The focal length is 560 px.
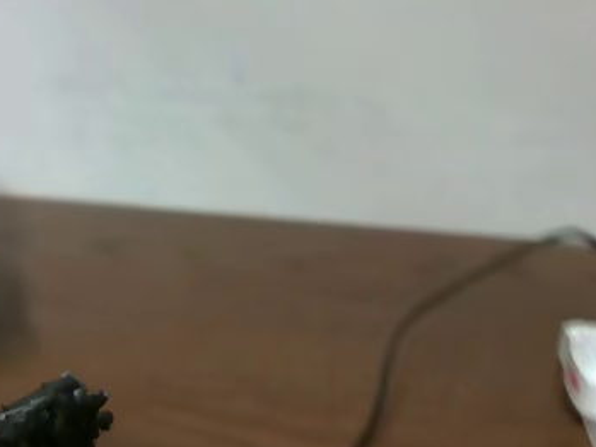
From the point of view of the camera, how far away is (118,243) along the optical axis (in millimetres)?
606

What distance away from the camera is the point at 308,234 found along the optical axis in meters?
0.62

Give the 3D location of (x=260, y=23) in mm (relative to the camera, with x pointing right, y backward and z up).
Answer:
(-36, -569, 204)

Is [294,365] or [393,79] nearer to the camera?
[294,365]

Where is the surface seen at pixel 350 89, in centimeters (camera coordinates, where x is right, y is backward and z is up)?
(5.7, -58.1, 14.1)

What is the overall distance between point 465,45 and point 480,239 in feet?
0.68

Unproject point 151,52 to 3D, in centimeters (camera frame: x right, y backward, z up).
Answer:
(-15.4, -60.7, 18.3)

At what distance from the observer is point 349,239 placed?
60.3 cm

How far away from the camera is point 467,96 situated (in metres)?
0.56

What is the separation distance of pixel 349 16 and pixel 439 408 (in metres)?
0.38

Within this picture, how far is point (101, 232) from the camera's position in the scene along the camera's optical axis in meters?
0.63

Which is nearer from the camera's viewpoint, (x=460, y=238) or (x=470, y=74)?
(x=470, y=74)

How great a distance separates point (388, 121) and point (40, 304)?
0.38 metres

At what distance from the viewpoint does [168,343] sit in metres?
0.44

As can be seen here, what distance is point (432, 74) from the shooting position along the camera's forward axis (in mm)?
559

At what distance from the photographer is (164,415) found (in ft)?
1.23

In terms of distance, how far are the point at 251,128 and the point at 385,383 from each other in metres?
0.33

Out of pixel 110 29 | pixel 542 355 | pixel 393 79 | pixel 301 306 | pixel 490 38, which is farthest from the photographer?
pixel 110 29

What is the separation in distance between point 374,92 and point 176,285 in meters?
0.28

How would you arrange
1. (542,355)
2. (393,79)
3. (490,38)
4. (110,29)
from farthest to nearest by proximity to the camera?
(110,29) > (393,79) > (490,38) > (542,355)

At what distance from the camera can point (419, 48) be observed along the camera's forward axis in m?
0.55

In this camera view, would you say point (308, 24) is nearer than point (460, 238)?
Yes

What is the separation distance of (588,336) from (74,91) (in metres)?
0.58
